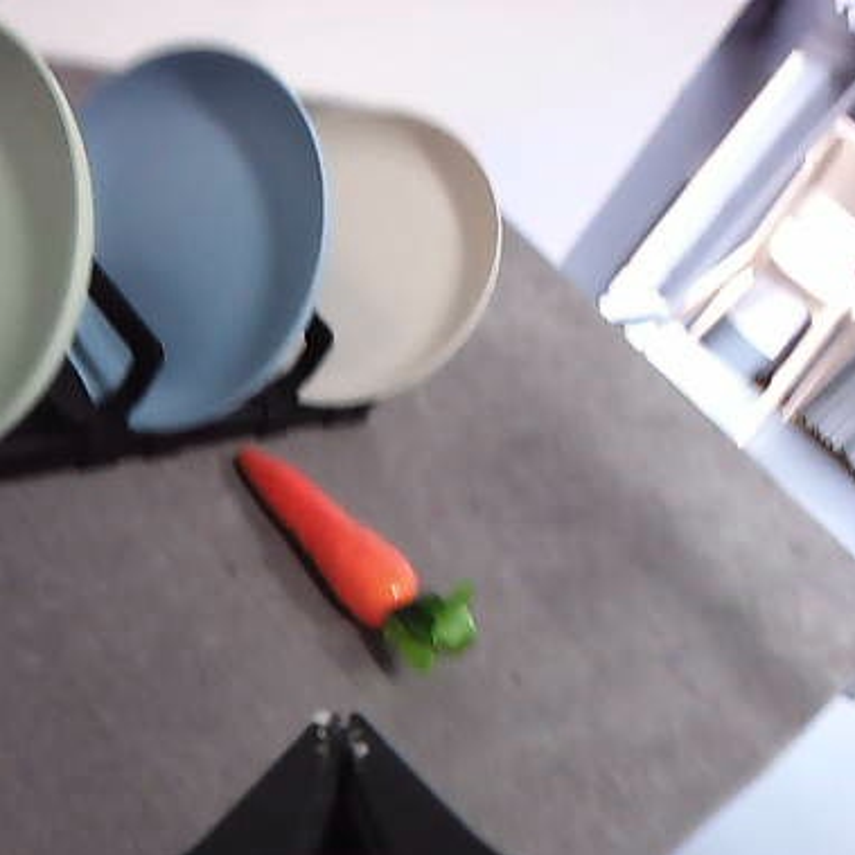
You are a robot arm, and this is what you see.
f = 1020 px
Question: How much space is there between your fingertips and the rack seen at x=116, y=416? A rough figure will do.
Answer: Measured at the fingertips, my distance to the rack seen at x=116, y=416 is 43 centimetres.

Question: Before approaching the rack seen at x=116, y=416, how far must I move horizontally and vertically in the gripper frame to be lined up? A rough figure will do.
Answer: In the gripper's frame, pointing the fingers straight at the rack seen at x=116, y=416 calls for a shift of 12 centimetres to the left and 5 centimetres down.

